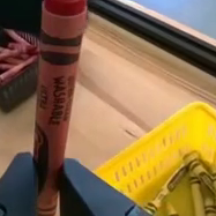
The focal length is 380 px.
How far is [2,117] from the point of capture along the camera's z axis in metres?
0.413

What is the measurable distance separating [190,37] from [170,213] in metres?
0.200

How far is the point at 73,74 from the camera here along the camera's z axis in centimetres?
7.9

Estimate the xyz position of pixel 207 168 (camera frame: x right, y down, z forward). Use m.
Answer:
(0.080, 0.051, 0.343)

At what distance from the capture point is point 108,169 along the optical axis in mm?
302

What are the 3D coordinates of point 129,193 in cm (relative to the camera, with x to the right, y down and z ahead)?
(1.7, 7.3, 33.4)

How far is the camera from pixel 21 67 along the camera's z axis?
0.415 metres

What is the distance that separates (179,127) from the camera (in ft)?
1.085

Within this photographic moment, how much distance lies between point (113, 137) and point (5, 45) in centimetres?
20.1

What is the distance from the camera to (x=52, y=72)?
0.250ft

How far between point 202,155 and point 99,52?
0.579ft

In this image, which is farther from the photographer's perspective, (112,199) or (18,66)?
(18,66)

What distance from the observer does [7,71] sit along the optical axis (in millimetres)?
439

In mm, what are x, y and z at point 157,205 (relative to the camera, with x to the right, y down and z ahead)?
(38, 79, 322)

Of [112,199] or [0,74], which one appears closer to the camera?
[112,199]

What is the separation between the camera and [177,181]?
33.8 centimetres

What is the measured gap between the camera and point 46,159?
94 mm

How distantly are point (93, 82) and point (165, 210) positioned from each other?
16.7 cm

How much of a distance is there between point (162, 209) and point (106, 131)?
99 millimetres

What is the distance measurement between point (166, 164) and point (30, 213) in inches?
11.18

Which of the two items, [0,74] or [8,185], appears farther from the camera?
[0,74]
